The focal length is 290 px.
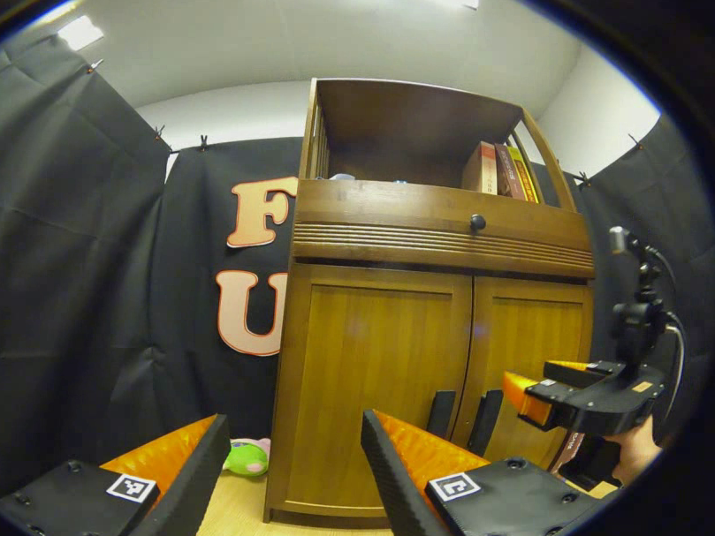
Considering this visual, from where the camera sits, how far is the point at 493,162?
0.66 m

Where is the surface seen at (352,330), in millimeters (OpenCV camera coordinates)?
(-6, 99, 387)

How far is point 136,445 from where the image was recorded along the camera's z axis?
20.97 inches

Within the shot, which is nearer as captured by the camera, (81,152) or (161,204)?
(81,152)

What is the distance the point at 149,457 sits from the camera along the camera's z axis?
0.210ft

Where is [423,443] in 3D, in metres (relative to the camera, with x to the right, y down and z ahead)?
(0.036, 0.088, 0.104)

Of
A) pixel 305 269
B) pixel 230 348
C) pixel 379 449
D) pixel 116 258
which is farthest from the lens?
pixel 230 348

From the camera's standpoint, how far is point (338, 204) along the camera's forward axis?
0.43 m

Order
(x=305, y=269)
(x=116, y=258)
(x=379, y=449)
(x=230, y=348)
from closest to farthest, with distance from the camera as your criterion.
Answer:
(x=379, y=449) < (x=305, y=269) < (x=116, y=258) < (x=230, y=348)

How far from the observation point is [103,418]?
46.0 cm

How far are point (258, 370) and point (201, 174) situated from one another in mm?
972

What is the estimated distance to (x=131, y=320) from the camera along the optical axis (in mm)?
678

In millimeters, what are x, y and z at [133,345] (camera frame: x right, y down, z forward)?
(-709, 281, 664)

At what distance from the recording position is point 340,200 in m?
0.43

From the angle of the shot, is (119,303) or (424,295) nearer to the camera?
(424,295)

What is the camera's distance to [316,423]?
0.35 metres

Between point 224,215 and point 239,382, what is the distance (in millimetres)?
721

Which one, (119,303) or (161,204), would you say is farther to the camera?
(161,204)

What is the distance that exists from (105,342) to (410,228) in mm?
869

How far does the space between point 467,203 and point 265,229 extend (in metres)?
0.73

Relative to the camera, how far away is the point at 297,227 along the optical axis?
1.362 feet

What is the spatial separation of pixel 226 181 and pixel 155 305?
649 millimetres

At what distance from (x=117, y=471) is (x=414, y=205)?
0.46 meters
